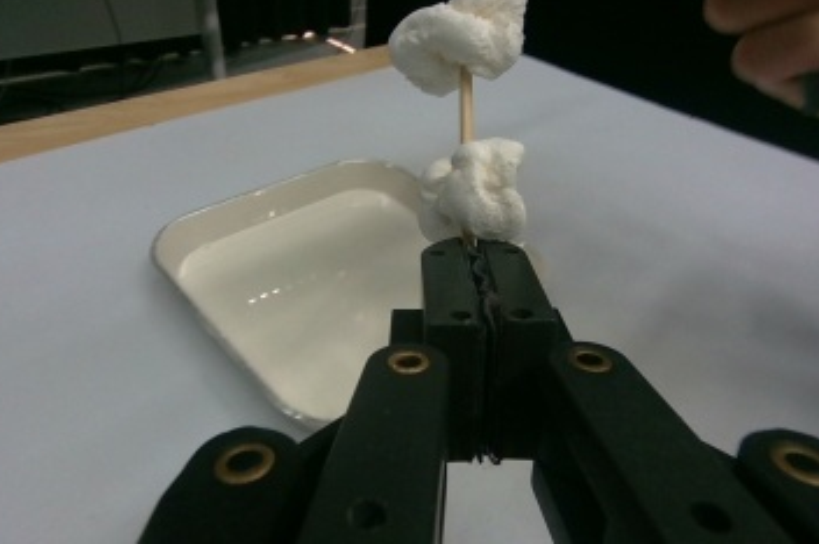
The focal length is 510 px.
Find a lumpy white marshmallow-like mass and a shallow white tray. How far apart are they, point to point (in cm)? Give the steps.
Lumpy white marshmallow-like mass: pixel (457, 33), depth: about 12.2 cm
Shallow white tray: pixel (292, 263), depth: about 25.7 cm
Offset in the image plane: about 9.3 cm
Depth offset = 25.7 - 12.2 = 13.5 cm
Straight-line distance = sqrt(offset in the image plane^2 + depth offset^2) = sqrt(9.3^2 + 13.5^2) = 16.4 cm
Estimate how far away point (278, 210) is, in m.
0.283
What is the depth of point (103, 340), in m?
0.210
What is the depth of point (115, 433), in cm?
17.9
